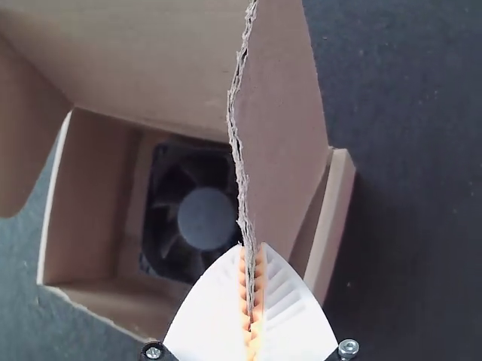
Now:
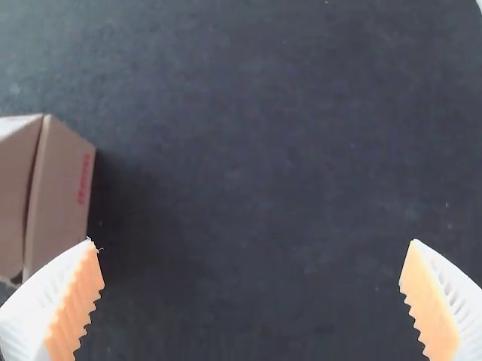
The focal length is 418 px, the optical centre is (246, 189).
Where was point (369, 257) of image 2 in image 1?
out of view
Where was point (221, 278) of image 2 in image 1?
out of view
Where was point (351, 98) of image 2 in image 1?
out of view
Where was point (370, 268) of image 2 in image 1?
out of view
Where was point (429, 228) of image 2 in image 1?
out of view
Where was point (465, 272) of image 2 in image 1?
out of view
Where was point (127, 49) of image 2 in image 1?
[414, 55]
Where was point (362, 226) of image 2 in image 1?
out of view
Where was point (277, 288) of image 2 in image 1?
out of view
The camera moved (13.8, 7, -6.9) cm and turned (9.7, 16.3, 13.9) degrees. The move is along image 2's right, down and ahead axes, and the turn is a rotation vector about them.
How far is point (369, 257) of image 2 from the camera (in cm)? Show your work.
Same point in image 1: out of view, so can't triangulate
Depth by eye ≈ 31.2 cm
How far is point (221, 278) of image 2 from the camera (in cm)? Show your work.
Same point in image 1: out of view, so can't triangulate
Depth by eye ≈ 31.7 cm
